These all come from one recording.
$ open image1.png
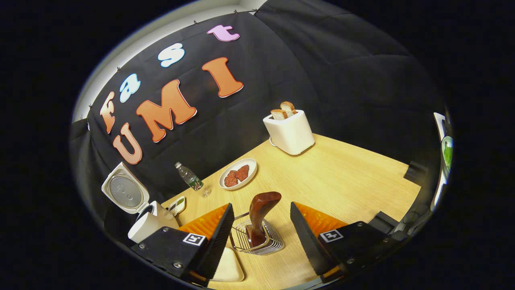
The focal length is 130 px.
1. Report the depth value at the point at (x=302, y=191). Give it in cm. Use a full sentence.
Looking through the camera, the point at (x=302, y=191) is about 30 cm away.
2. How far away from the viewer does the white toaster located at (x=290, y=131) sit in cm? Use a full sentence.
From the lens, the white toaster located at (x=290, y=131) is about 40 cm away.
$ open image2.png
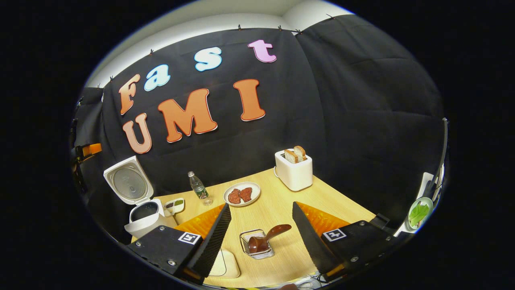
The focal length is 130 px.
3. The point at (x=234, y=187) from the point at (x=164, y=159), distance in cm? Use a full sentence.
From the point at (x=234, y=187) to the point at (x=164, y=159) it is 54 cm.
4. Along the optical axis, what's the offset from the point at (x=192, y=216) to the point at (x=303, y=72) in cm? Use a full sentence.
The distance from the camera to the point at (x=303, y=72) exceeds that to the point at (x=192, y=216) by 29 cm.
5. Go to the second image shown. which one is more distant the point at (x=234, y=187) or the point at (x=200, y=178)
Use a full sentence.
From the camera's viewpoint, the farther of the point at (x=234, y=187) and the point at (x=200, y=178) is the point at (x=200, y=178).
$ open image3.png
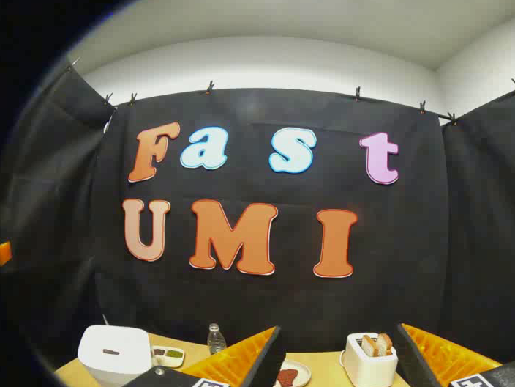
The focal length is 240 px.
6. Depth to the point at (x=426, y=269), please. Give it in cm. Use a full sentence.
From the viewpoint of this photo, the point at (x=426, y=269) is 75 cm away.
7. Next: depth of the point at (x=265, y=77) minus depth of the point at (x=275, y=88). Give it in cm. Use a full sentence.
Relative to the point at (x=275, y=88), the point at (x=265, y=77) is further back by 24 cm.
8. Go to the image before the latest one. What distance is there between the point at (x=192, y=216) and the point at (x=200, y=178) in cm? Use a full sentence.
The actual distance between the point at (x=192, y=216) and the point at (x=200, y=178) is close to 36 cm.
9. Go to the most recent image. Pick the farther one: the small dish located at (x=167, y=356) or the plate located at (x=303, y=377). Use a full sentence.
As for the small dish located at (x=167, y=356) and the plate located at (x=303, y=377), the farther away is the small dish.
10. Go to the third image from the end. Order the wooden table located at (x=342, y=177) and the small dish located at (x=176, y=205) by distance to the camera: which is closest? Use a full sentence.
Looking at the wooden table located at (x=342, y=177) and the small dish located at (x=176, y=205), the camera sits closer to the wooden table.
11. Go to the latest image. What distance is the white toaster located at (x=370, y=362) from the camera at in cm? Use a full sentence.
The distance from the camera to the white toaster located at (x=370, y=362) comes out to 39 cm.
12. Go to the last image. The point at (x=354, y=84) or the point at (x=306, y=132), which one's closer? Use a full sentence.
Measured from the camera, the closer of the point at (x=306, y=132) and the point at (x=354, y=84) is the point at (x=306, y=132).
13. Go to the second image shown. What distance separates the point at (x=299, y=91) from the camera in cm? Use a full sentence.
The range from the camera to the point at (x=299, y=91) is 80 cm.
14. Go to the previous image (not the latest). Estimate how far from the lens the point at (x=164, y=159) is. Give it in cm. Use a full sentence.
Measured from the camera, the point at (x=164, y=159) is 70 cm away.
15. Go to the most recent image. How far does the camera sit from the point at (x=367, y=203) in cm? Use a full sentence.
The distance from the camera to the point at (x=367, y=203) is 87 cm.
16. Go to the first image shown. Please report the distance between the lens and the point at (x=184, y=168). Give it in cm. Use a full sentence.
The depth of the point at (x=184, y=168) is 48 cm.
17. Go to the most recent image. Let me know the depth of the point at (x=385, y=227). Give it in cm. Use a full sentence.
The distance between the lens and the point at (x=385, y=227) is 84 cm.
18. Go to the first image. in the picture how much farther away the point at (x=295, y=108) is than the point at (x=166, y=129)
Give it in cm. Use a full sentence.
The depth offset of the point at (x=295, y=108) relative to the point at (x=166, y=129) is 18 cm.
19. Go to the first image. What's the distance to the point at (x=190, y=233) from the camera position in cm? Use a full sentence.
Looking through the camera, the point at (x=190, y=233) is about 6 cm away.
